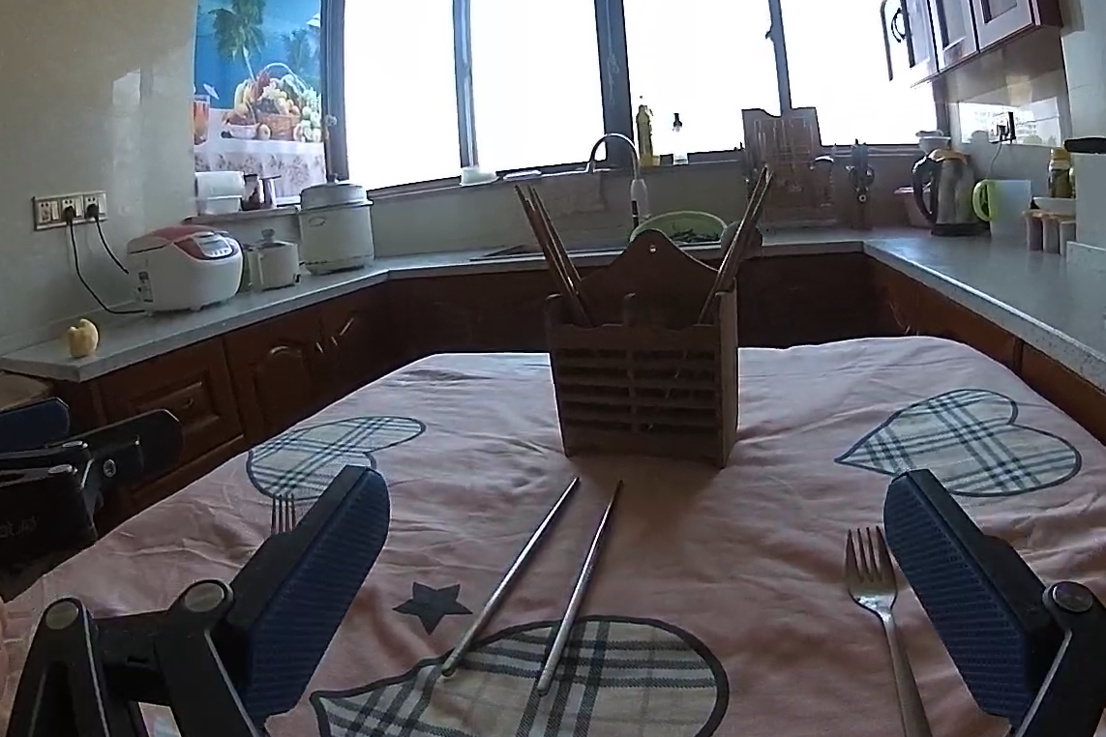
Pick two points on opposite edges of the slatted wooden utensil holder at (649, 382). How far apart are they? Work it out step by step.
Real size ≈ 17.8 cm
Edge pixels: (642, 234), (642, 454)
Size in pixels = 454 - 234 = 220 px
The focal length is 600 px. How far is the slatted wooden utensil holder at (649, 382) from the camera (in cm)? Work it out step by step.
Depth = focal length × real size / size in pixels = 600 × 17.8 / 220 = 48.5 cm
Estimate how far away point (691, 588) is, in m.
0.289
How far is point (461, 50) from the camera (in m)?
2.241
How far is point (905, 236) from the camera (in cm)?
143.3
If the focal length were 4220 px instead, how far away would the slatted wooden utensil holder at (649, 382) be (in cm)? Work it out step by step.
Depth = focal length × real size / size in pixels = 4220 × 17.8 / 220 = 341.4 cm
